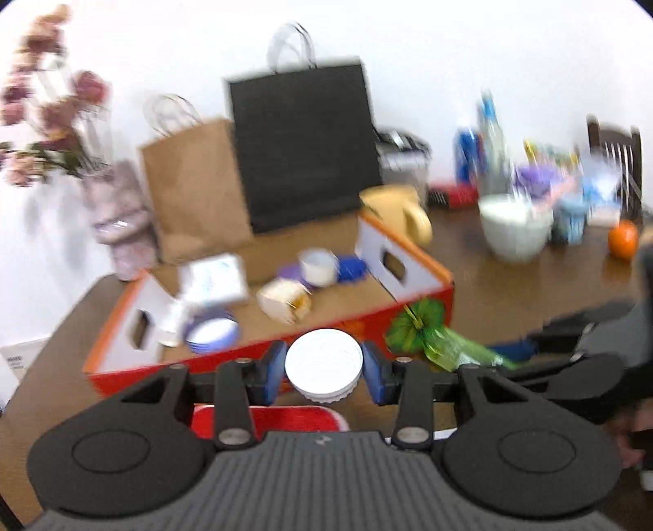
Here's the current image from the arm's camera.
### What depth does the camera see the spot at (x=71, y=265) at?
~61.1 cm.

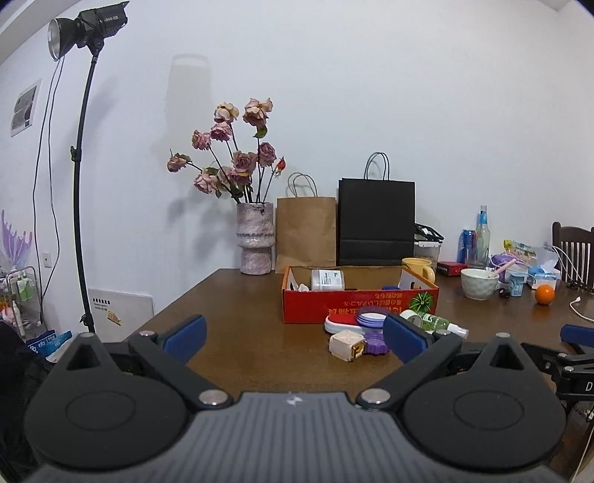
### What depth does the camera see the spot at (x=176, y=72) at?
~95.0 cm.

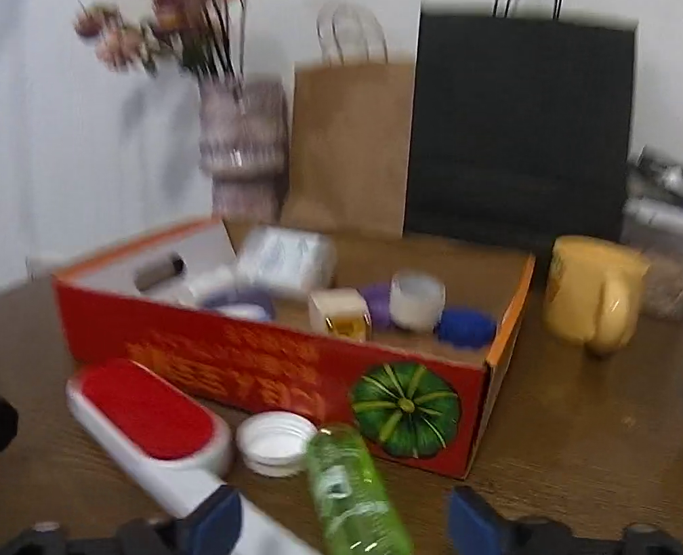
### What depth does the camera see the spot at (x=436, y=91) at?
~56.4 cm.

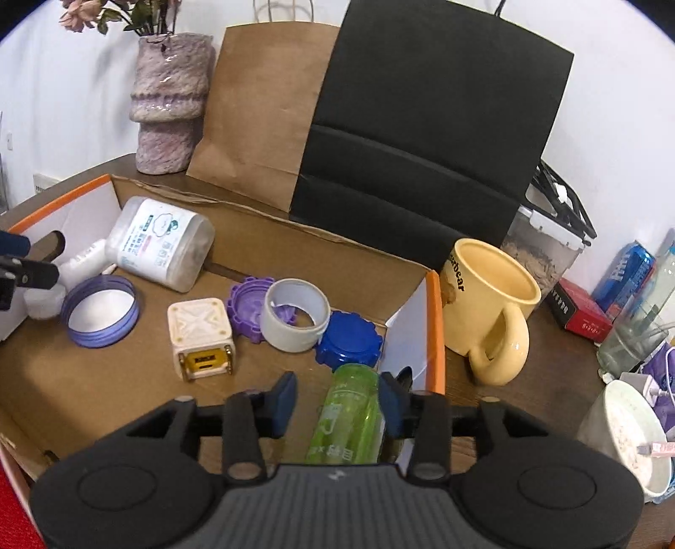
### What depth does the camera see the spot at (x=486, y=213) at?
~31.4 cm.

